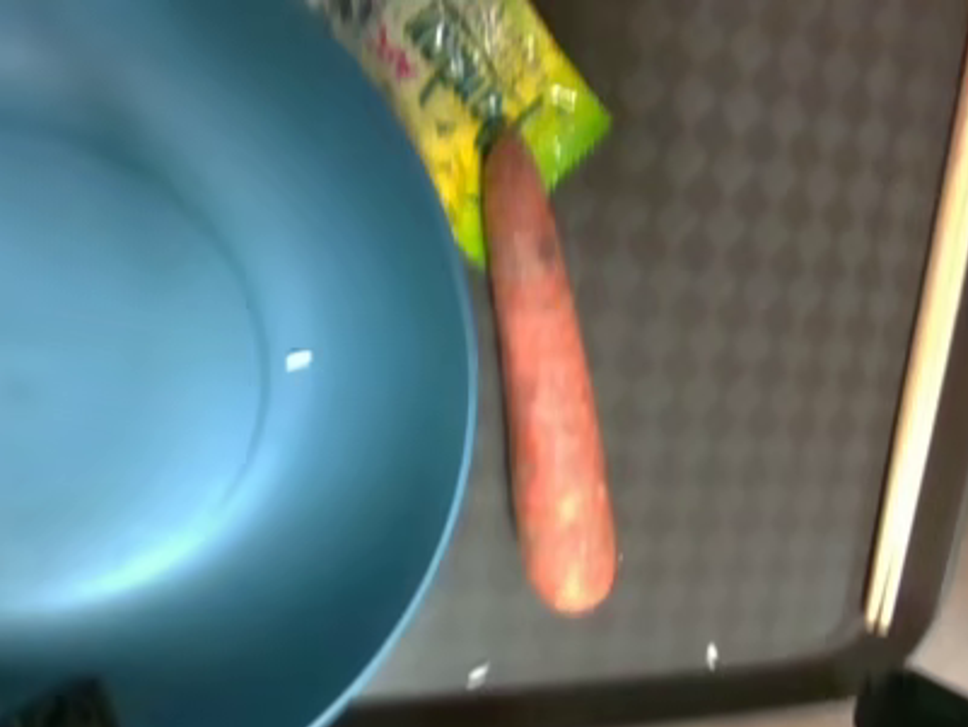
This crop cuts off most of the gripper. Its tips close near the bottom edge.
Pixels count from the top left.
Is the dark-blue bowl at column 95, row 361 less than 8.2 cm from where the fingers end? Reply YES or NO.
NO

